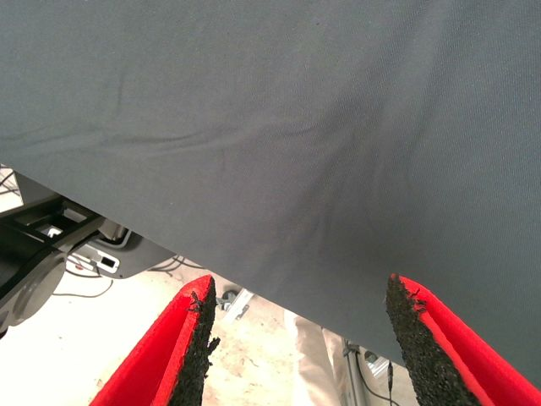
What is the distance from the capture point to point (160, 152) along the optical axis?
0.737ft

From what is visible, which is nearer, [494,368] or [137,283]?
[494,368]

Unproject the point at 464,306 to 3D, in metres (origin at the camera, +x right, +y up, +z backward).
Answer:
(0.161, -0.082, -0.271)

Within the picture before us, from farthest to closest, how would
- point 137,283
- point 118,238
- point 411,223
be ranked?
point 137,283 > point 118,238 > point 411,223

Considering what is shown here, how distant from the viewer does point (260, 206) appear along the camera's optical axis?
24.0 cm

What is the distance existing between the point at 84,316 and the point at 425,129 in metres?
1.71

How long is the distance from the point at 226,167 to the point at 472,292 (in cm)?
22.2

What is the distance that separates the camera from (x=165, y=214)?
0.807 feet

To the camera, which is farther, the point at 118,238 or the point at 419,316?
the point at 118,238

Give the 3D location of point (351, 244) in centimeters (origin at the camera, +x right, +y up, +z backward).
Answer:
(6.0, -2.7, -25.0)

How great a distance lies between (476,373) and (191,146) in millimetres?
199

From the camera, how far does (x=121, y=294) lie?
1.43 meters

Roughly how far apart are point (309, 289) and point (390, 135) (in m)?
0.14

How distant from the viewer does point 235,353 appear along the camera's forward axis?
158.0 cm

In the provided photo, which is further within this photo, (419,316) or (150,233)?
(150,233)

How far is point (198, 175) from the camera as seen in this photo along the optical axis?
23.1 centimetres

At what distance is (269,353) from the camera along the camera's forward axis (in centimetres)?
156.9

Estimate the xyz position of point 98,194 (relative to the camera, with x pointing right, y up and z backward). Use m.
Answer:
(-0.130, 0.011, -0.240)

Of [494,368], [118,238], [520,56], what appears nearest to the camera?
[494,368]

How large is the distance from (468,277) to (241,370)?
1.60 metres

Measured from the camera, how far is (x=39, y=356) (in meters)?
1.63

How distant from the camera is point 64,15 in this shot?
189 millimetres

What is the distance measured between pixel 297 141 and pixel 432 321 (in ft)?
0.53
